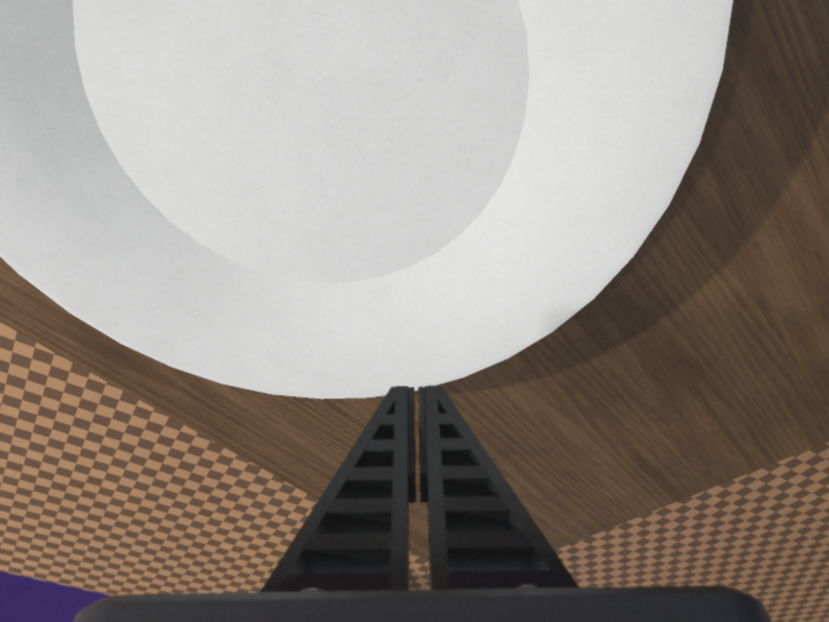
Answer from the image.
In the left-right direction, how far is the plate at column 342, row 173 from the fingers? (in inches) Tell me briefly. 1.0 inches left, approximately.
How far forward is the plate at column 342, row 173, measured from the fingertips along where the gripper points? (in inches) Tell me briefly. Roughly 3.2 inches.
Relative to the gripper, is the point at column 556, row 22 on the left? Nope.
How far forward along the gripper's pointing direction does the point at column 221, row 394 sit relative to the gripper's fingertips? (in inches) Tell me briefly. 3.3 inches more.
